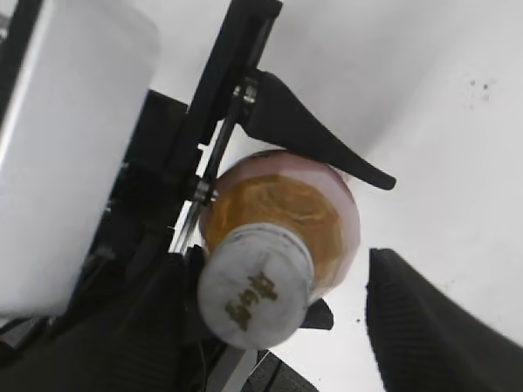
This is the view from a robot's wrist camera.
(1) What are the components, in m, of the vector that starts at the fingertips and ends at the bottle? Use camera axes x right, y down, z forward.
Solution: (0.001, -0.015, 0.009)
